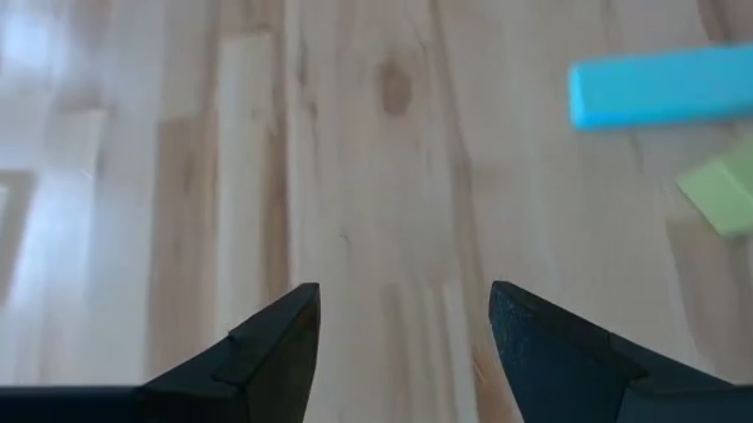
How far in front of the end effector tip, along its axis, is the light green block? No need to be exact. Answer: 64 millimeters
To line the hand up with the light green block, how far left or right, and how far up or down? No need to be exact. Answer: Right by 134 millimeters, up by 16 millimeters
